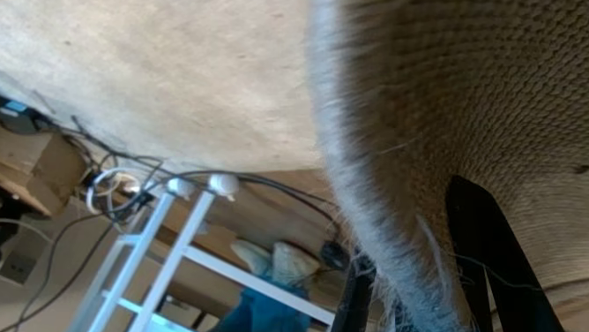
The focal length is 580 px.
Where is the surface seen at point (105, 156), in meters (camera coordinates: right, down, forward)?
(-0.428, -0.017, 1.410)

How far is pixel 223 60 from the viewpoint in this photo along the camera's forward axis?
24.92 inches

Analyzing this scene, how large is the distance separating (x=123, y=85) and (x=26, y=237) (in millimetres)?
1250

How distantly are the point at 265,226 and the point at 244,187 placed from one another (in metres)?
0.31

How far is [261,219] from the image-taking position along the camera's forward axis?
1.35 m

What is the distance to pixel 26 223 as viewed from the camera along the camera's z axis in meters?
1.82

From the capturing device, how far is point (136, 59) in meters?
0.75

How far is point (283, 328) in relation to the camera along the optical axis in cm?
149.2

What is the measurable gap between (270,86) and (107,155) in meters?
0.86

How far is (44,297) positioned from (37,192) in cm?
72.9

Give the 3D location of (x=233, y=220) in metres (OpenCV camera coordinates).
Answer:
(-0.155, 0.146, 1.553)

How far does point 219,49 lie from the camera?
2.019 feet

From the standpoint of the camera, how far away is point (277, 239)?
1.49 meters

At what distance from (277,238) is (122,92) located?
691 mm

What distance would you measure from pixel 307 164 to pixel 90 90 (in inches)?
15.28

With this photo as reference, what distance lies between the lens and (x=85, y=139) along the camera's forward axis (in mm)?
1323

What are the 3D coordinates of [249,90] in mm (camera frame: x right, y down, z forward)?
(-46, -84, 674)

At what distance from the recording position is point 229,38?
0.58 metres
